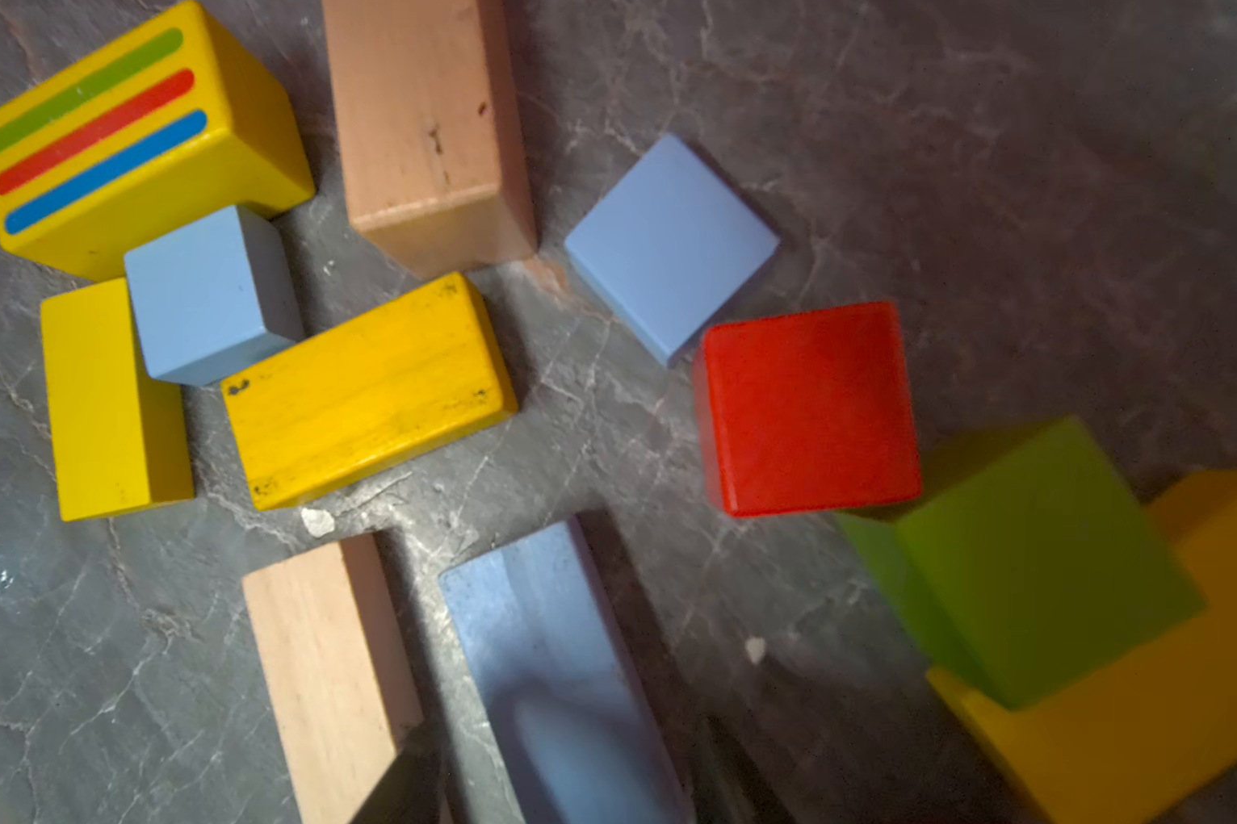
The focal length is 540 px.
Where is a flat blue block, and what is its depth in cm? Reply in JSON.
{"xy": [668, 244], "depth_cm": 10.3}
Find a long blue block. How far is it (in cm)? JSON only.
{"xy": [535, 636], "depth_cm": 10.5}
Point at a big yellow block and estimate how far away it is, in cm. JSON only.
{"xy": [1180, 711], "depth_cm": 8.7}
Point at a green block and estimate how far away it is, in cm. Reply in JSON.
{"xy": [1037, 560], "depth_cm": 7.8}
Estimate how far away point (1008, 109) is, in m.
0.108
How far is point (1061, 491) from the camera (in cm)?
7.8
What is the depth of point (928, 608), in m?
0.088
